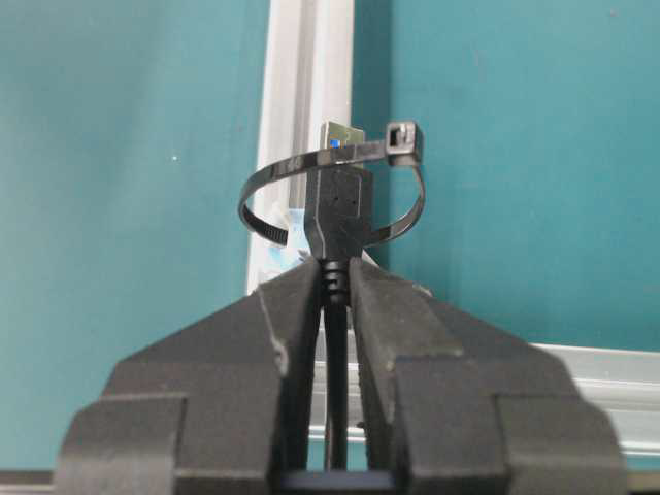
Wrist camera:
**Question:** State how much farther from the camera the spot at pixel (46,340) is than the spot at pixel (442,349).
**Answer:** Close to 13.1 centimeters.

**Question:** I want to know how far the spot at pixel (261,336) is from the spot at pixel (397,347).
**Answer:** Approximately 1.8 centimeters.

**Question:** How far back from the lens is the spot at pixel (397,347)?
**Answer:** The depth is 8.6 centimeters.

